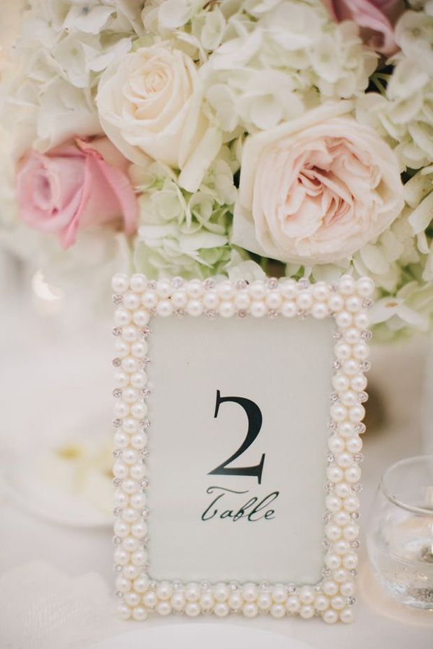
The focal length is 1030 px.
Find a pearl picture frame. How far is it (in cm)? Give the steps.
Pixel: (339, 456)
Opposite edges: (235, 612), (244, 282)
Apparent span = √((244 − 235)² + (612 − 282)²) = 330 px
Real span ≈ 17.4 cm
Distance = focal length × real span / apparent span = 1030 × 17.4 / 330 = 54.3 cm
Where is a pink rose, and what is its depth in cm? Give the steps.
Pixel: (316, 188)
Opposite edges: (232, 234), (391, 150)
Apparent span = √((391 − 232)² + (234 − 150)²) = 180 px
Real span ≈ 9.8 cm
Distance = focal length × real span / apparent span = 1030 × 9.8 / 180 = 56.1 cm
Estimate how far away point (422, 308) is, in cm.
62.5
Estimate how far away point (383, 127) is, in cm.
55.9
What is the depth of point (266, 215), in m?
0.56
